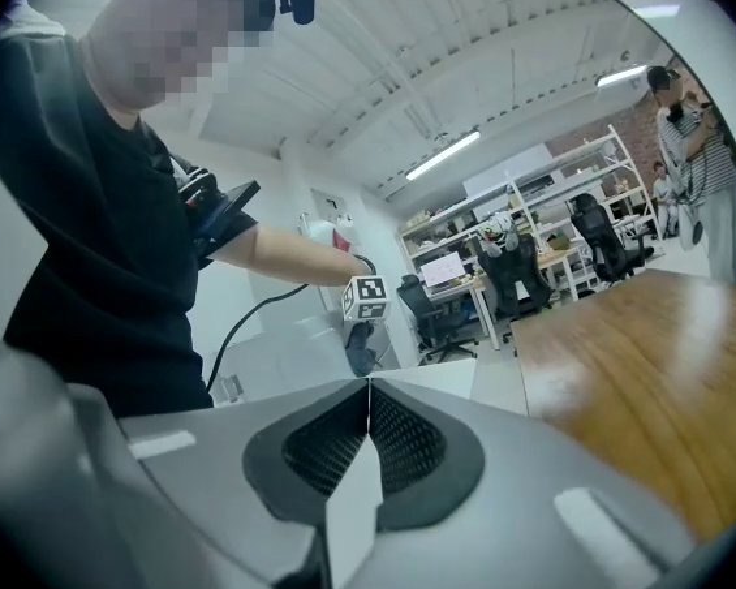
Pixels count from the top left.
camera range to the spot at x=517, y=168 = 8.9 ft.
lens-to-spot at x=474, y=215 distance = 10.7 ft.
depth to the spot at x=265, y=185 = 5.0 ft.
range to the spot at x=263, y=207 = 4.8 ft.
